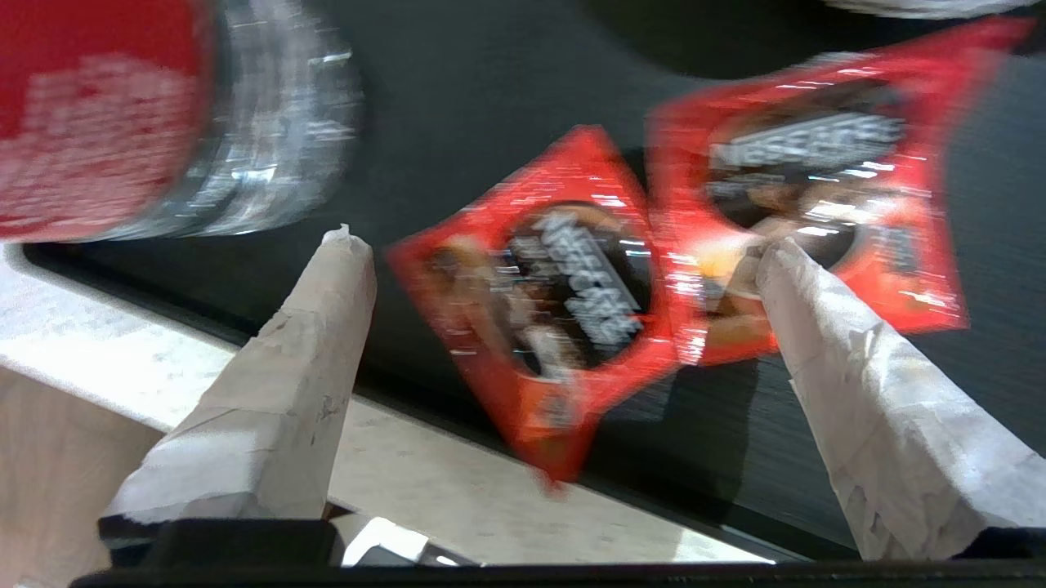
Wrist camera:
check: width of the red sachet at (x=532, y=278) < 33 mm?
Answer: no
